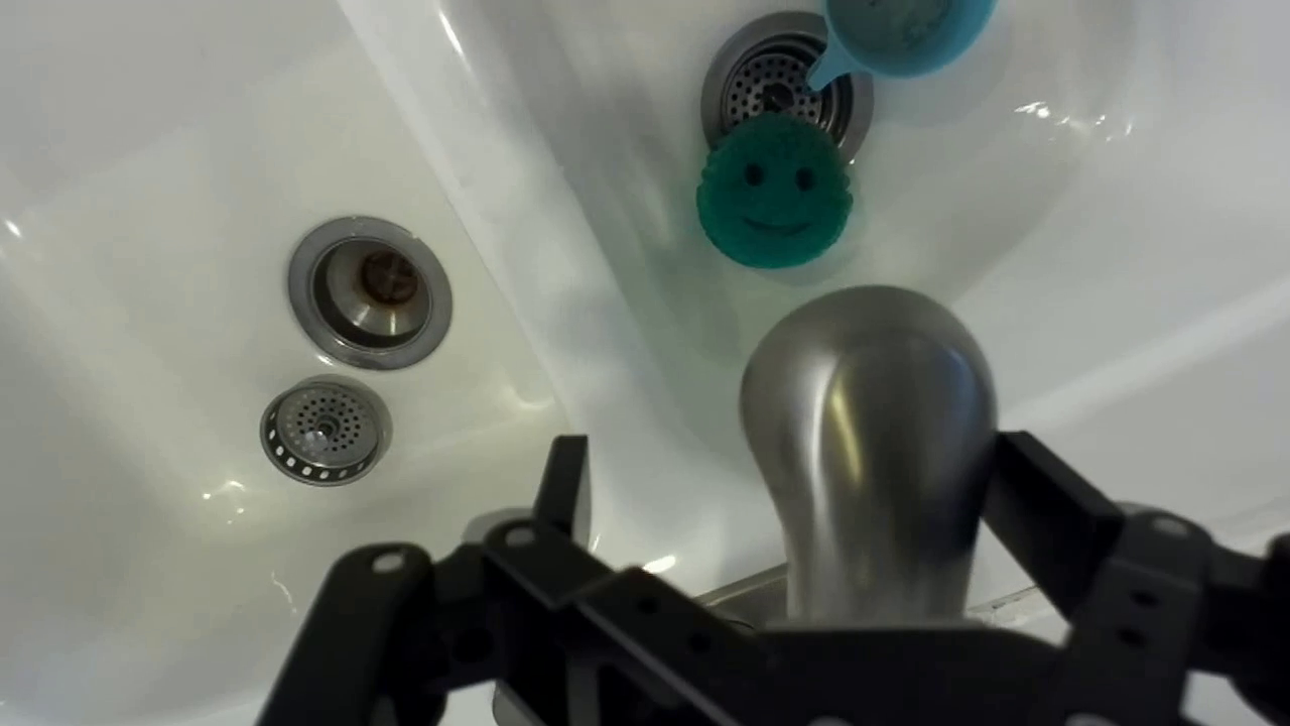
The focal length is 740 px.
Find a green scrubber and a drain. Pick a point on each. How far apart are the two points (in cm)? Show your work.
Green scrubber: at (772, 188), depth ~ 47.5 cm
Drain: at (754, 84), depth ~ 48.1 cm
Offset in the image plane ~ 7.0 cm
Depth offset = 48.1 - 47.5 = 0.6 cm
Straight-line distance = sqrt(offset in the image plane**2 + depth offset**2) = sqrt(7.0**2 + 0.6**2) = 7.0 cm
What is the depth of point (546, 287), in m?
0.353
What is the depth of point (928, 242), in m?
0.520
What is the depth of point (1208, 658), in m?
0.114
